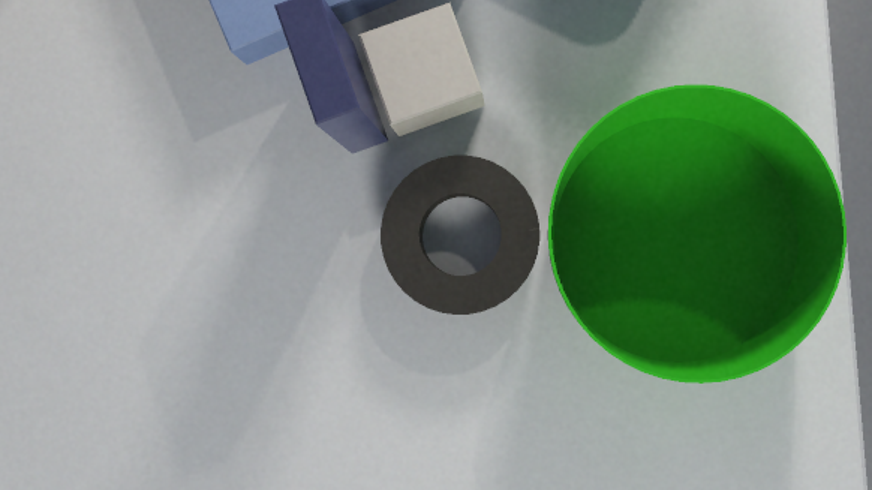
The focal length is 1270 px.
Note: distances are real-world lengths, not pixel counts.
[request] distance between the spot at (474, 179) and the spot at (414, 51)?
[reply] 2.2 in
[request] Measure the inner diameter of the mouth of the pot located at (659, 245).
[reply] 4.0 in
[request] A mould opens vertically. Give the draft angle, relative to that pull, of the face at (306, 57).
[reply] 90 degrees
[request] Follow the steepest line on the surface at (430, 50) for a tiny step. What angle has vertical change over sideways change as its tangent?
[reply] 0 degrees
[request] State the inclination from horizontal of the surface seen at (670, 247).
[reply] 0 degrees
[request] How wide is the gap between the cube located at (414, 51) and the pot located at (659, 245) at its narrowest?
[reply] 1.7 in
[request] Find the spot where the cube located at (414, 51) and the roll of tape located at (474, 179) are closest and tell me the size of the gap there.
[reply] 0.6 in
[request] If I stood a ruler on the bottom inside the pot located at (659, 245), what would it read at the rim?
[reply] 2.4 in
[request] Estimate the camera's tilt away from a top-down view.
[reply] 4 degrees
